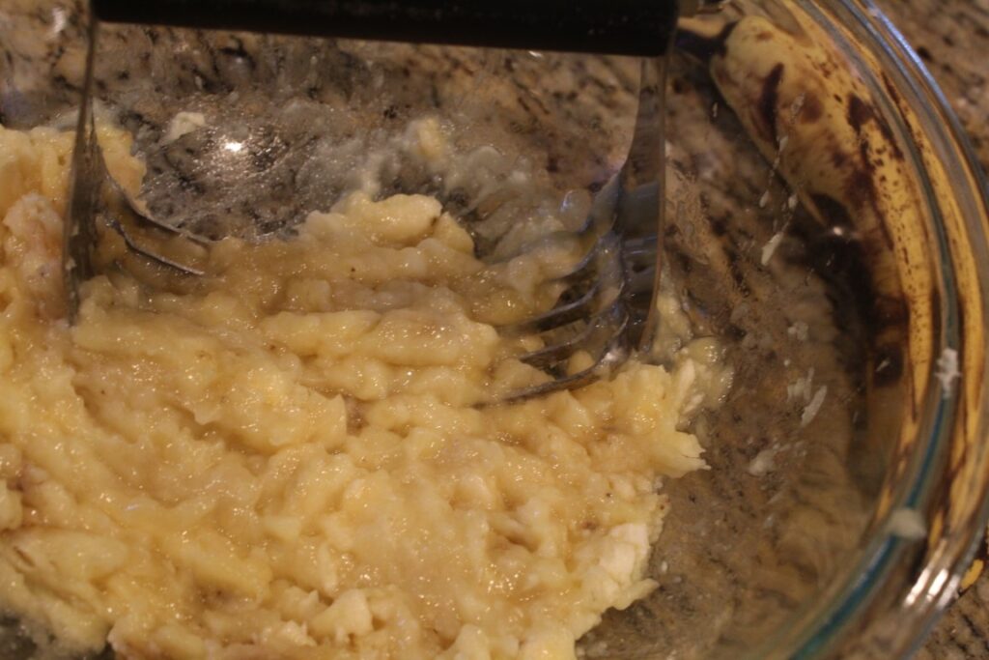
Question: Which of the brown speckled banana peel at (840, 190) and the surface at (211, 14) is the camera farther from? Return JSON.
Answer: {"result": "brown speckled banana peel at (840, 190)"}

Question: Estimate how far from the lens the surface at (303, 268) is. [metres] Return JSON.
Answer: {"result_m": 0.336}

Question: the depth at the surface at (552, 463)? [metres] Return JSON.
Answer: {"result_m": 0.316}

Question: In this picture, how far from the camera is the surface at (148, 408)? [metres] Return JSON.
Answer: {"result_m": 0.302}

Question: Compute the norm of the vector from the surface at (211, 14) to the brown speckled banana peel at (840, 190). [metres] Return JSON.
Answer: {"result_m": 0.142}

